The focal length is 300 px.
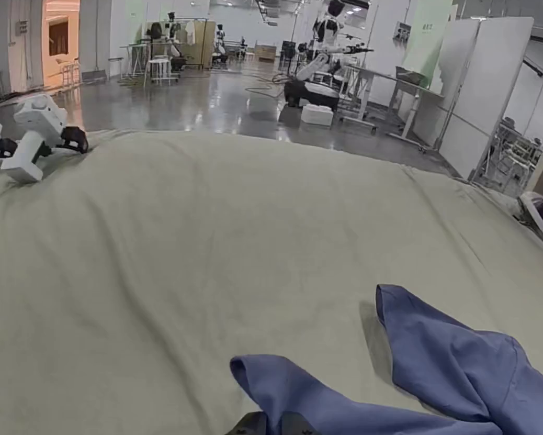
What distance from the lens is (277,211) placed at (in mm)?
473

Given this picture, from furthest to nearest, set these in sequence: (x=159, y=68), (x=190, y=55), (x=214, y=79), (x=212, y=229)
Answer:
(x=190, y=55), (x=214, y=79), (x=159, y=68), (x=212, y=229)

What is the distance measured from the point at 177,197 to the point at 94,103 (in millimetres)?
4340

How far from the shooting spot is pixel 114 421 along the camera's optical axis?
0.557ft

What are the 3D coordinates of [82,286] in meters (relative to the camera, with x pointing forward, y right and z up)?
(0.284, -0.213, -0.066)

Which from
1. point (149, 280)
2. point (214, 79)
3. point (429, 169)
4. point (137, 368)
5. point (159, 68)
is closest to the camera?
point (137, 368)

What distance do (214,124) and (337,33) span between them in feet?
6.598

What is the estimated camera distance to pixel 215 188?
1.699 ft

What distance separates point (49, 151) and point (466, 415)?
92.2 cm

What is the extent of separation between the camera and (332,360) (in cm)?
25.2

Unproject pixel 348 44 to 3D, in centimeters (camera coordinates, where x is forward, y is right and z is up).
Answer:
(346.9, 95.5, 230.7)

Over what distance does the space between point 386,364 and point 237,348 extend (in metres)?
0.151

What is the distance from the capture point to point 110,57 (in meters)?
5.179

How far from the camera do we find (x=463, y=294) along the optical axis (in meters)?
0.369

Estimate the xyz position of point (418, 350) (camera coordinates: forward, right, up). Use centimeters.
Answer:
(25.6, 15.2, -12.9)

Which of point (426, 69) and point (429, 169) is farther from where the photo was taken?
point (426, 69)

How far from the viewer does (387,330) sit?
0.281m

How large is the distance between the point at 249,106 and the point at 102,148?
10.941 feet

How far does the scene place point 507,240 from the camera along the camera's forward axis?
0.578 m

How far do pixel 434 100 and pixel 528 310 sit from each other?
3782mm

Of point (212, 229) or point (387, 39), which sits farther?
point (387, 39)

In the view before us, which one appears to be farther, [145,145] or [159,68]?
[159,68]

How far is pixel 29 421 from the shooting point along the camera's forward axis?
14.8 centimetres
